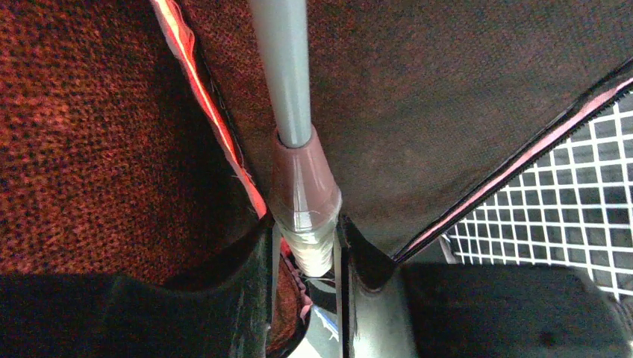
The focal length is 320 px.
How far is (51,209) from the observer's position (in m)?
0.096

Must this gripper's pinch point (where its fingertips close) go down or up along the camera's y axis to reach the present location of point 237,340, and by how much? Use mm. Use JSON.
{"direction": "down", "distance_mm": 17}

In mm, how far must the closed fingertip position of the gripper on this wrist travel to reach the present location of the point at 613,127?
150

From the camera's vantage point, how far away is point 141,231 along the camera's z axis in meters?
0.121

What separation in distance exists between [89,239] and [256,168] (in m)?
0.078

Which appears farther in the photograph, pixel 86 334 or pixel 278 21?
pixel 278 21

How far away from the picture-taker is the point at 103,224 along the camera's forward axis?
0.109 meters

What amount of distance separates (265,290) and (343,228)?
0.110 feet

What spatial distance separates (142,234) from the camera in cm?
12.1

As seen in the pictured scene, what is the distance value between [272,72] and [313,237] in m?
0.072

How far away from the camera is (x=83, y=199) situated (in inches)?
4.10

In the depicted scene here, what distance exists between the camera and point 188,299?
0.151ft

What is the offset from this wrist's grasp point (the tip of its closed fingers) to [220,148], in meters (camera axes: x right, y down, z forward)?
(-0.043, -0.032, 0.005)

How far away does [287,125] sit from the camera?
8.3cm

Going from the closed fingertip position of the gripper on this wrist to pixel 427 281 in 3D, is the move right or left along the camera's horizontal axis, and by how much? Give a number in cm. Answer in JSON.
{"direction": "right", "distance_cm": 1.7}

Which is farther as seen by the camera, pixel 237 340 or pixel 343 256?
pixel 343 256

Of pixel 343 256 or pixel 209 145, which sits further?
pixel 209 145

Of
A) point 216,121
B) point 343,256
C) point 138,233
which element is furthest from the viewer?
point 216,121

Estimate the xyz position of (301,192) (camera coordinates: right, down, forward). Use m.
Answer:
(-0.007, 0.005, 0.105)

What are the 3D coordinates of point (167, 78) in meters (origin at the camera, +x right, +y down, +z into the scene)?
(-0.062, -0.040, 0.129)

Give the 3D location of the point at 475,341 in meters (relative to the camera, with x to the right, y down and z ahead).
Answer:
(0.014, 0.015, 0.029)

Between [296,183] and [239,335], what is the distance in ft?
0.151

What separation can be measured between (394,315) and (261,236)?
0.219 feet

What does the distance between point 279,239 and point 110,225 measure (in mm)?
62

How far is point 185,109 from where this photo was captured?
0.447 feet

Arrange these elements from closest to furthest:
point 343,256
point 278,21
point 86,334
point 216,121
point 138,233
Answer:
point 86,334 → point 278,21 → point 343,256 → point 138,233 → point 216,121

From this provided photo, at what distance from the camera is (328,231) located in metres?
0.126
